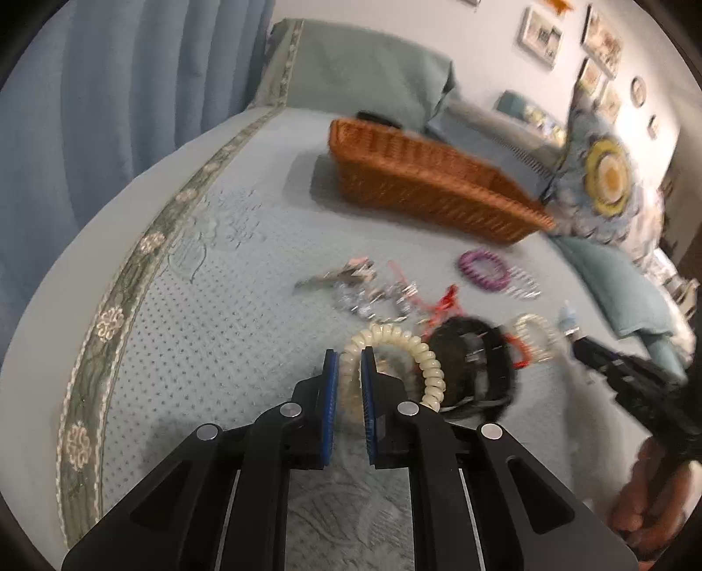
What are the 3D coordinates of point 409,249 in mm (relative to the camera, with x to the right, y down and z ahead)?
(54, -38, 241)

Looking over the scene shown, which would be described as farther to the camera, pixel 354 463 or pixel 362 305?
pixel 362 305

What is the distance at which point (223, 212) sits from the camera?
0.226 m

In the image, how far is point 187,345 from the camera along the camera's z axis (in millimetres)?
131

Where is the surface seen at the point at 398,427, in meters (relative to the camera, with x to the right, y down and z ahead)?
(0.014, 0.040, 0.072)

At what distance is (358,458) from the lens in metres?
0.112

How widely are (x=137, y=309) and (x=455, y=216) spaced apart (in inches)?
12.00

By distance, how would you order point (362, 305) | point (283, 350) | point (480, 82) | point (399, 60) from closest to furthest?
point (283, 350) → point (362, 305) → point (399, 60) → point (480, 82)

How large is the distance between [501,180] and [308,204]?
321 millimetres

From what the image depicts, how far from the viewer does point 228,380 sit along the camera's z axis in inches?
4.88

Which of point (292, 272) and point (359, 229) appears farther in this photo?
point (359, 229)

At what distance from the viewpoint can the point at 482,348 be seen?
125mm

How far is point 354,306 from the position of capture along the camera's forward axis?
0.585 ft

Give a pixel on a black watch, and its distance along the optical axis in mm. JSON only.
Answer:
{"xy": [472, 365], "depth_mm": 116}

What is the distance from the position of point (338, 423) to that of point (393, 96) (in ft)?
3.928

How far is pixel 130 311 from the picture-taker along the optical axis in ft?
0.440

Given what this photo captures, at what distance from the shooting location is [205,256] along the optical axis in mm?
182

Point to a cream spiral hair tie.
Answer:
(421,356)

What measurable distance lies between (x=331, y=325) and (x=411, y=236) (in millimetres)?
141
